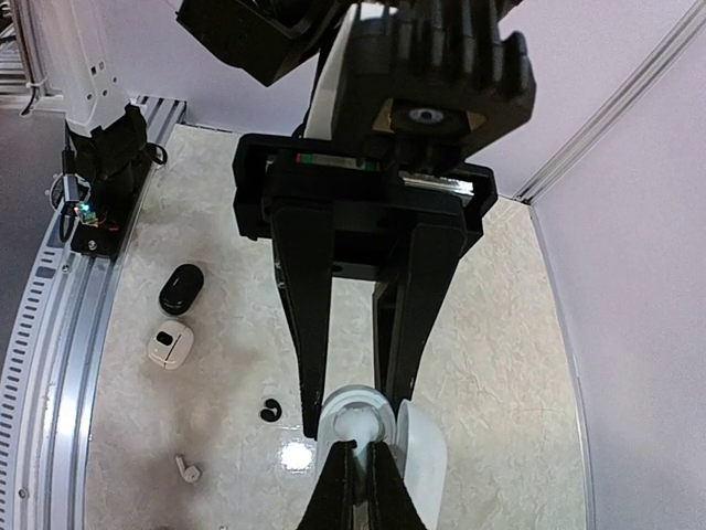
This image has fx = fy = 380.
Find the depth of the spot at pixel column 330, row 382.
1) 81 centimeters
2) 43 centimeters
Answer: 2
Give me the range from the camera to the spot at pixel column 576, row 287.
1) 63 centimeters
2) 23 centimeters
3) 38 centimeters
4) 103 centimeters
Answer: 1
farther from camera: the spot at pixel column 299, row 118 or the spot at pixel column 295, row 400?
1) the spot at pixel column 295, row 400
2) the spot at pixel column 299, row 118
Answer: 2
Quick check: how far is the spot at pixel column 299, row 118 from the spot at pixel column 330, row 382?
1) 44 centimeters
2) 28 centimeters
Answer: 1
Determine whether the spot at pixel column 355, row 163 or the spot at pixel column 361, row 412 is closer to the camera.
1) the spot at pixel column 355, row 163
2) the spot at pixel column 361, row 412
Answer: 2
